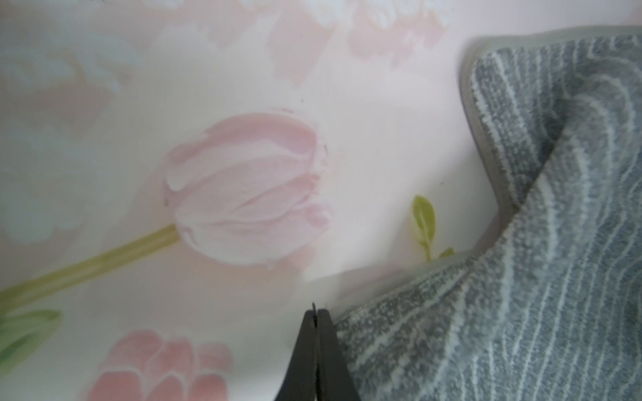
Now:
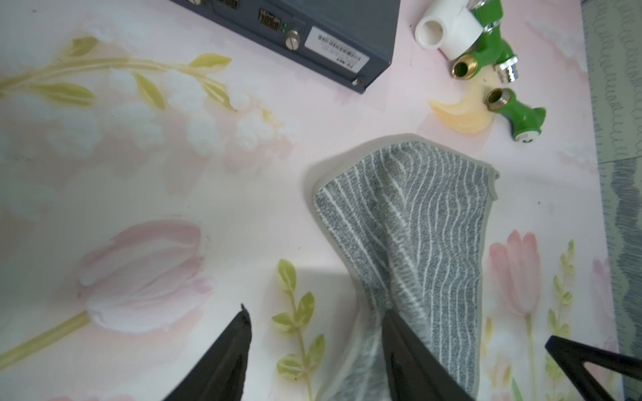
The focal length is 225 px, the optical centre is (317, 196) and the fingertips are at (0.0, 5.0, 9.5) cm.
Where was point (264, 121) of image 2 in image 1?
out of view
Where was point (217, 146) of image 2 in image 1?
[341, 15]
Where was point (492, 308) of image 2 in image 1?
out of view
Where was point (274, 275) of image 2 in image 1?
[407, 215]
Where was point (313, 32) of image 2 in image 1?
out of view
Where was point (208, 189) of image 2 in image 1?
[326, 76]
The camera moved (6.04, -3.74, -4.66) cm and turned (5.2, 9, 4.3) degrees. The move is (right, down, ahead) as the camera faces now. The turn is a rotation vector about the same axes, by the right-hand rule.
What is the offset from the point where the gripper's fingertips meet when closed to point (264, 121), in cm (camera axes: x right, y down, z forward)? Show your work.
In image 1: out of view, so can't triangulate
Depth by eye ≈ 17.4 cm
Right of the camera ≈ -4.1 cm
Down from the camera ≈ -5.4 cm
From the fingertips = (right, down, depth) − fingertips = (-4.1, -5.4, 17.4) − (0.0, 5.0, 9.5) = (-4.1, -10.4, 7.9) cm
If I closed now, would that point be between the fingertips? no
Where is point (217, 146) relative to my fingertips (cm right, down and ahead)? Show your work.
In image 1: (341, 15)
Lens distortion: small
Without the rotation = (341, 15) rotated by (-5.2, -9, -4.3) degrees = (293, 46)
Parallax in y = 46 − 146 = -100 px
Pixels from centre = 46 − 196 = -150 px
Depth = (focal length × move down − pixels from centre × move ahead) ÷ parallax = (225 × (-3.74) − (-150) × (-4.66)) ÷ (-100) = (-841.5 − 699) ÷ (-100) = -1540.5 ÷ (-100) = 15.4 cm
Right of the camera ≈ -6.9 cm
Down from the camera ≈ -3.2 cm
From the fingertips = (right, down, depth) − fingertips = (-6.9, -3.2, 15.4) − (0.0, 5.0, 9.5) = (-6.9, -8.2, 5.9) cm
If I closed now, would that point be between the fingertips? no
